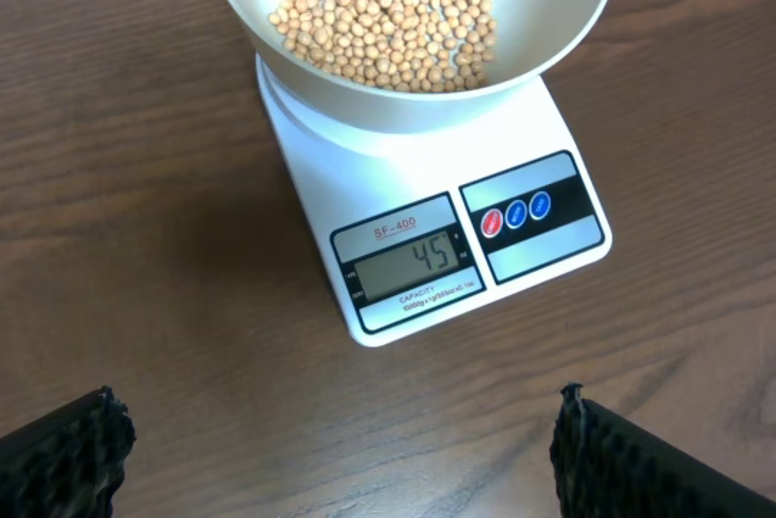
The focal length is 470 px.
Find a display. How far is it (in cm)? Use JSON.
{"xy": [401, 266], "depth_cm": 23.8}
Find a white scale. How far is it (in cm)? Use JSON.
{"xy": [454, 213], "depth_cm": 24.4}
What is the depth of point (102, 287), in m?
0.246
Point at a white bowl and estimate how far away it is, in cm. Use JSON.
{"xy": [545, 26], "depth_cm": 21.4}
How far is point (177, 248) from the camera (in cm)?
25.3
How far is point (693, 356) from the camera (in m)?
0.253
